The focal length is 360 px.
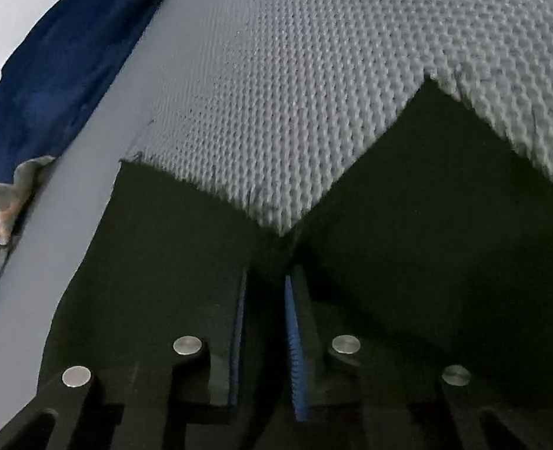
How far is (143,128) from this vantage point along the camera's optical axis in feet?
0.82

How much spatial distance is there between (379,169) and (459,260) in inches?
1.69

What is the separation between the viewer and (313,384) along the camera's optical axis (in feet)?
0.23

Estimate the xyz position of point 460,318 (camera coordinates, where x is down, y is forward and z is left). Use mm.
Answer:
(29, 94, -53)

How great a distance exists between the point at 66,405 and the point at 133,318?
12.2 cm

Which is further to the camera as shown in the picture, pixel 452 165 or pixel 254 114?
pixel 254 114

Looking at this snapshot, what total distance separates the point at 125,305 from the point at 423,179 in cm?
16.0

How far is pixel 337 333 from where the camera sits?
3.38 inches

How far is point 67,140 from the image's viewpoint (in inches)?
14.22

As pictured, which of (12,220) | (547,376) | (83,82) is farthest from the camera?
(12,220)

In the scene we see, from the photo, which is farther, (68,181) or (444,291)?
(68,181)

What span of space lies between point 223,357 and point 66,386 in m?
0.04

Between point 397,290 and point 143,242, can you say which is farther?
point 143,242

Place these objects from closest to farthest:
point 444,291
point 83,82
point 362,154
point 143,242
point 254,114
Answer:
point 444,291
point 362,154
point 254,114
point 143,242
point 83,82

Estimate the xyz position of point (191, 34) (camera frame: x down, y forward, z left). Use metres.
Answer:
(-0.141, 0.240, 0.064)

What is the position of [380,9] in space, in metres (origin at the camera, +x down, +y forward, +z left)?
(-0.094, 0.137, -0.048)

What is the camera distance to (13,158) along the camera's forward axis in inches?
13.74

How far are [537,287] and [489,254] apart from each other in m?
0.02

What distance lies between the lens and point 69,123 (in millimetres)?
345

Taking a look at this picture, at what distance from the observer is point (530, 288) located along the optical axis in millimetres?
83

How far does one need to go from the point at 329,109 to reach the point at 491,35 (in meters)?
0.07

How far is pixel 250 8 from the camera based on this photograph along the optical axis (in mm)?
201

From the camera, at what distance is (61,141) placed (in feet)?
1.18
